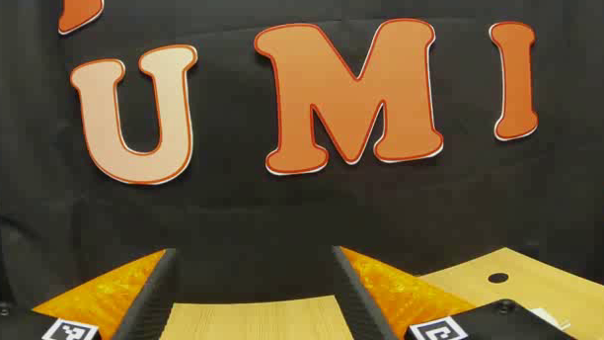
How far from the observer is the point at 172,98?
1.983 feet

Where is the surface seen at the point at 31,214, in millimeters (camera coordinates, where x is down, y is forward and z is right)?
(171, 574, -659)

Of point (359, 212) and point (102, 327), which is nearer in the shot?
point (102, 327)

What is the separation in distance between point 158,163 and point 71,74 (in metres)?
0.333

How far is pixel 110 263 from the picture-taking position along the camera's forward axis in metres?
0.676

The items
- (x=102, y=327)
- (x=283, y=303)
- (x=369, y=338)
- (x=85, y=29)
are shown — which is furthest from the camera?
(x=283, y=303)

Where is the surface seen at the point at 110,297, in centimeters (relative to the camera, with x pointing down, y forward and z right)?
(5.8, 9.4, -6.7)

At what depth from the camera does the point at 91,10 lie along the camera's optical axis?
21.36 inches

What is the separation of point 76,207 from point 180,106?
40.4 centimetres

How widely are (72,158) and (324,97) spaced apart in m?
0.608

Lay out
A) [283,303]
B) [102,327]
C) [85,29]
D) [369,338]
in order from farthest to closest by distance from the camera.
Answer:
[283,303] → [85,29] → [369,338] → [102,327]

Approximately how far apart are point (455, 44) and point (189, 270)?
89.1 centimetres

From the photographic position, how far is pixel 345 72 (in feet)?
2.035

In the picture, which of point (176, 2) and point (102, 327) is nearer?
point (102, 327)

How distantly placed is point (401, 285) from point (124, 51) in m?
0.718

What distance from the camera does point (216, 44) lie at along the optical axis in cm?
59.4

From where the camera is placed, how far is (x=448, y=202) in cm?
73.7

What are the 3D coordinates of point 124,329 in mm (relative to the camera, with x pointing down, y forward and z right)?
(60, 76, -51)

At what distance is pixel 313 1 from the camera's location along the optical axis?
0.612 metres

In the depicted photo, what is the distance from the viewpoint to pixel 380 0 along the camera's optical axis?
629 millimetres

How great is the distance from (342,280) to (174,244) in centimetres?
63.6

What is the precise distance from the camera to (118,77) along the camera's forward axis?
58.2cm
